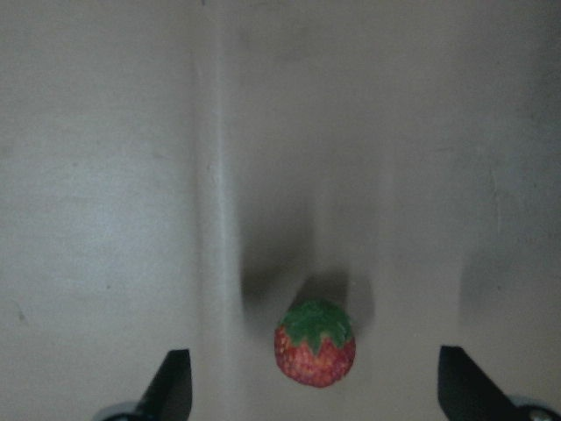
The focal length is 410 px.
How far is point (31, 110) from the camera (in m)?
0.154
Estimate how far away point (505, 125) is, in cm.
15.4
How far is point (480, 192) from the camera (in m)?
0.161
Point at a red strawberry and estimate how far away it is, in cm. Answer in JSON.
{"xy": [314, 339], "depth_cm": 15.0}
